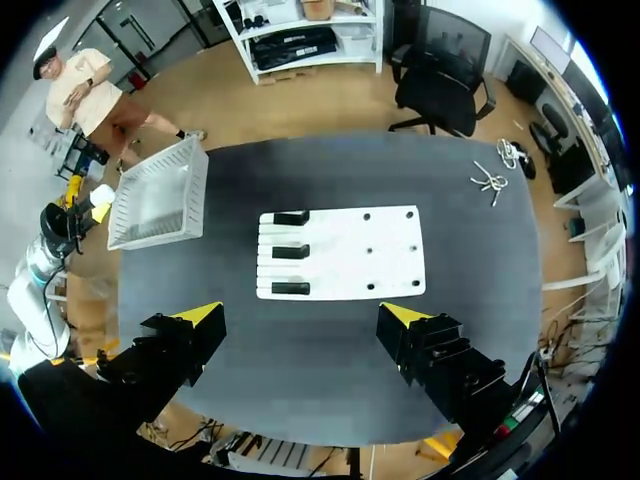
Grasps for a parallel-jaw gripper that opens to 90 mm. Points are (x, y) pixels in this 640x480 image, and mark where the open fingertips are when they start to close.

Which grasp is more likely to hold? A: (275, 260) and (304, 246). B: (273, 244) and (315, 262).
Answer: B

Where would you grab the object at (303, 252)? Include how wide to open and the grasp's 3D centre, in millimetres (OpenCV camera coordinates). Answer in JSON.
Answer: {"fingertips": [[292, 242], [293, 265]], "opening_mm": 40, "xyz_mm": [-26, 36, 364]}

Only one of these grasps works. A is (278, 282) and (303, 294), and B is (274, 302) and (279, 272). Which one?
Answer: B

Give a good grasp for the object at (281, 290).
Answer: [[292, 277], [293, 299]]

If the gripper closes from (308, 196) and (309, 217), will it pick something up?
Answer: No

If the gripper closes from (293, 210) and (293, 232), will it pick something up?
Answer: Yes

